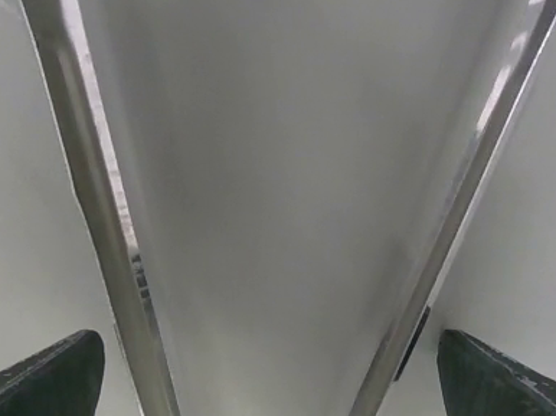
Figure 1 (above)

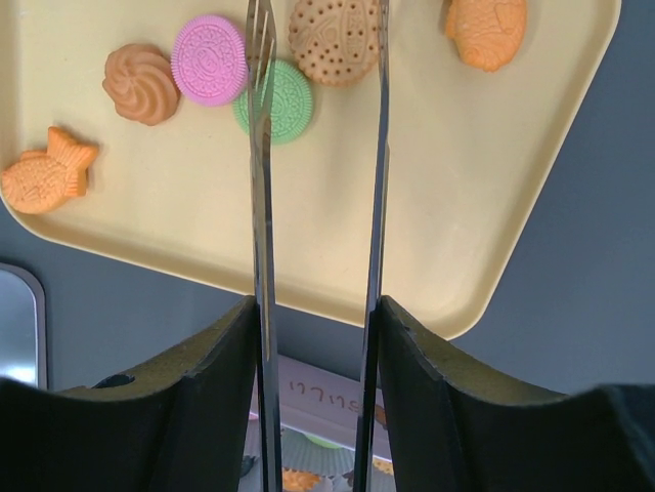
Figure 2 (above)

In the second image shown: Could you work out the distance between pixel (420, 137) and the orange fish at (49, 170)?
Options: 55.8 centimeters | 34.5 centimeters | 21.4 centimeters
21.4 centimeters

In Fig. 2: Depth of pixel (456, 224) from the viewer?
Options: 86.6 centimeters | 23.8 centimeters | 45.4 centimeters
23.8 centimeters

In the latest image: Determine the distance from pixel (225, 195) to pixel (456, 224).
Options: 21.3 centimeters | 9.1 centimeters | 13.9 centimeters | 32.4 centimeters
13.9 centimeters

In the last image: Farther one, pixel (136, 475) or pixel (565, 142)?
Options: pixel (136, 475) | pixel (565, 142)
pixel (565, 142)

